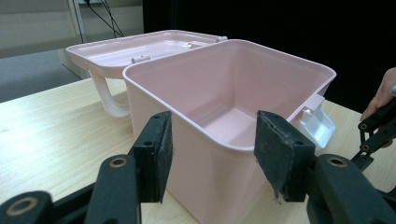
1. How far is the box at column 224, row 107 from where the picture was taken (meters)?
0.39
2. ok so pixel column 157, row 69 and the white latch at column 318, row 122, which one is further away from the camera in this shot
pixel column 157, row 69
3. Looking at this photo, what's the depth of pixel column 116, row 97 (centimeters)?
39
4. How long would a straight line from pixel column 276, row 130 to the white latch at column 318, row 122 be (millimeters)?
138
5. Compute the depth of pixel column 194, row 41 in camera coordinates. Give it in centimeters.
38
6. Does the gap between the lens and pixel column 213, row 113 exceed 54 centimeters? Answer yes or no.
no
